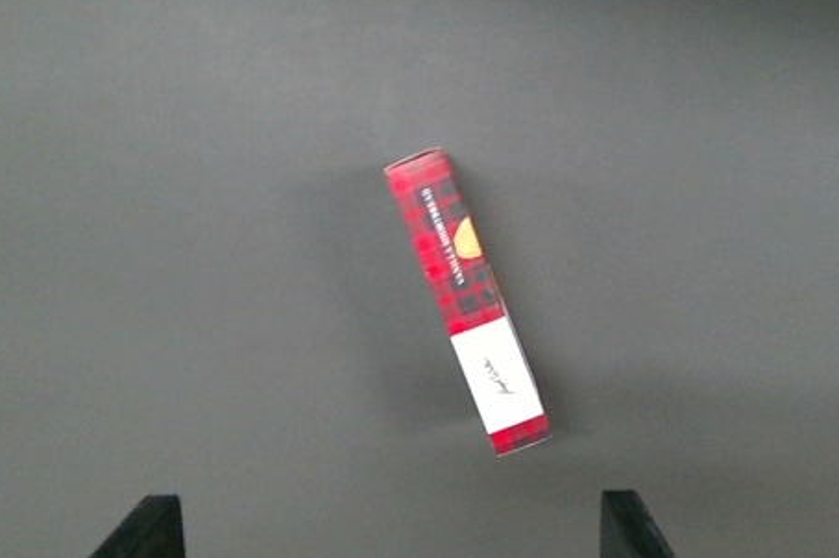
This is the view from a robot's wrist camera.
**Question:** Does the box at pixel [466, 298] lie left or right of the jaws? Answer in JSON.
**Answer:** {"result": "right"}

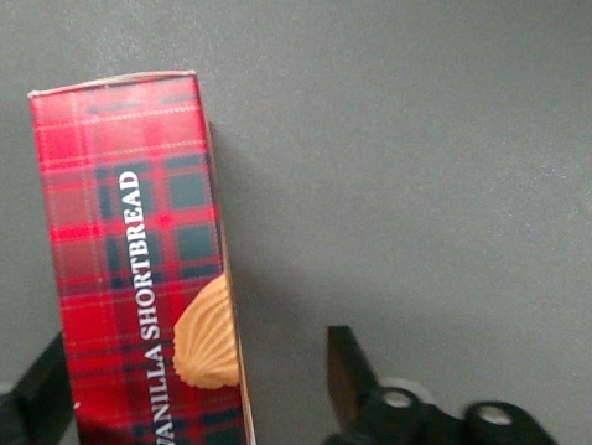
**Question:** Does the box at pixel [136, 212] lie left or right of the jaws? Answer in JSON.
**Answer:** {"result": "left"}

